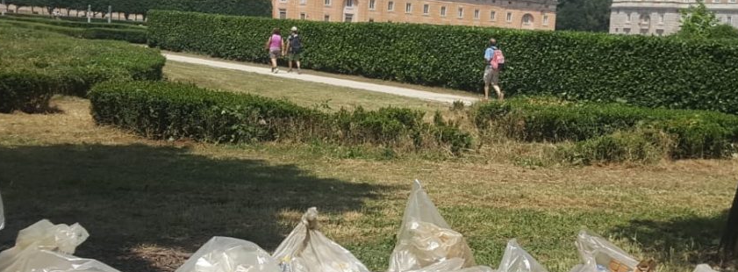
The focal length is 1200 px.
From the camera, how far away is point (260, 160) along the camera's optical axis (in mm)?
13029

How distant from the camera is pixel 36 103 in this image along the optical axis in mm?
17159

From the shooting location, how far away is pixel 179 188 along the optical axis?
10540 mm

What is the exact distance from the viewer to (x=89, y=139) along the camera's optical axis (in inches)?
563

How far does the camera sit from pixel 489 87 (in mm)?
29198

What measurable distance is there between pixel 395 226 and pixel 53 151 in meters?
5.30

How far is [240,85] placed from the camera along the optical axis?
91.7ft

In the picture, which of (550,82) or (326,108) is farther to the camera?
(550,82)

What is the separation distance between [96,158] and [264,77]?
20805 mm

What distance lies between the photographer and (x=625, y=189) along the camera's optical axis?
1231 cm

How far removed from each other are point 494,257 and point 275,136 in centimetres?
711

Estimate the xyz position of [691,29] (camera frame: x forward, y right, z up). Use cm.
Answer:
(4426, 1216, 406)

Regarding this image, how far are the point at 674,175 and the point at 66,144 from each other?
22.5 feet

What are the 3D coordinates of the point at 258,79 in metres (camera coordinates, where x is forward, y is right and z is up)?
(32.01, -2.83, 1.47)

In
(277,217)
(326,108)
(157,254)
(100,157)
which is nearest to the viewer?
(157,254)

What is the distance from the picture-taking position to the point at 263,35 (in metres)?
44.5

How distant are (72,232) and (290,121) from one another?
907 centimetres

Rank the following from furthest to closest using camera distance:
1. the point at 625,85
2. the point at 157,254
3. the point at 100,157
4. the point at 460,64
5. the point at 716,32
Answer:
the point at 716,32, the point at 460,64, the point at 625,85, the point at 100,157, the point at 157,254

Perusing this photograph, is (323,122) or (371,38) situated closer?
(323,122)

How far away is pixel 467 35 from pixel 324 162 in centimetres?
2048

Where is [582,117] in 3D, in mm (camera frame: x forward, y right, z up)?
(15798, 2836, 256)

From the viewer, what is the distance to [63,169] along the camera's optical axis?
11404mm

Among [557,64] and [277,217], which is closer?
[277,217]
